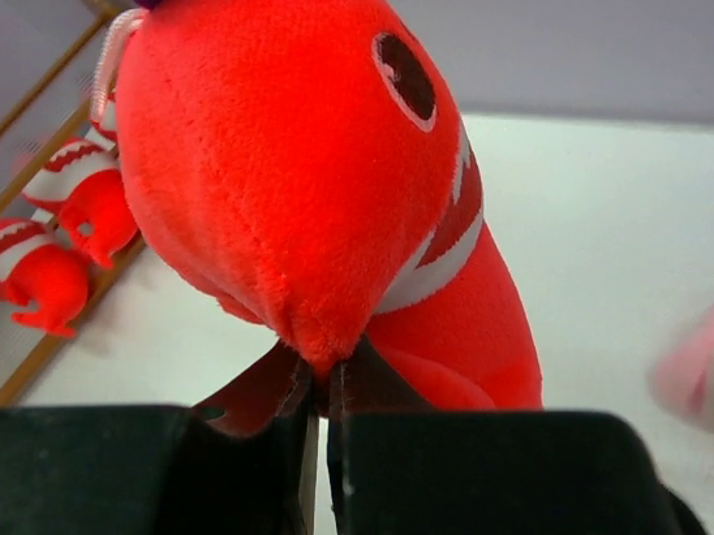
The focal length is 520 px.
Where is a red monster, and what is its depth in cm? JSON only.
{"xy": [300, 172], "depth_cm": 9.2}
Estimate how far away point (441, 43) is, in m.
0.486
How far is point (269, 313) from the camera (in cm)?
9.4
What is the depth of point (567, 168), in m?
0.484
